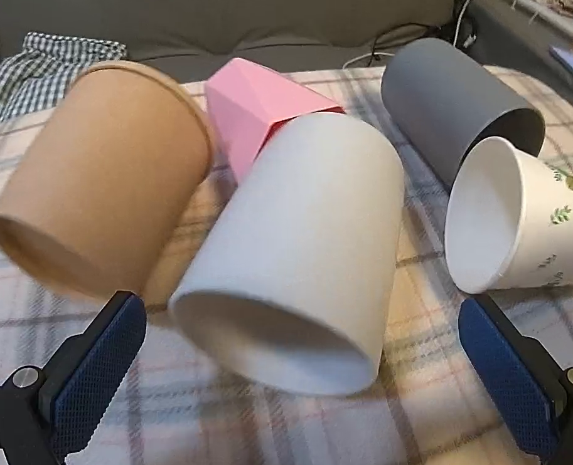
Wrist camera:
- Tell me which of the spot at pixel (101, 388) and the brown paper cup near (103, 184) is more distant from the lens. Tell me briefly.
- The brown paper cup near (103, 184) sits farther back.
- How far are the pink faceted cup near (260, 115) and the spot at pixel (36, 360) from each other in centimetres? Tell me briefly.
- Somewhere around 15.8 cm.
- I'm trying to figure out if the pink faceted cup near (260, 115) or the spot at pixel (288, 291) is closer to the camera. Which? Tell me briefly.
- The spot at pixel (288, 291), it seems.
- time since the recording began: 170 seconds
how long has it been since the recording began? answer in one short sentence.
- it's been 170 seconds.
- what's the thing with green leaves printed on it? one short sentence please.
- it's a white cup with a leaf pattern.
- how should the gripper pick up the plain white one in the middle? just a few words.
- grip its sides gently, don't crush
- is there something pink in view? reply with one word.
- yes
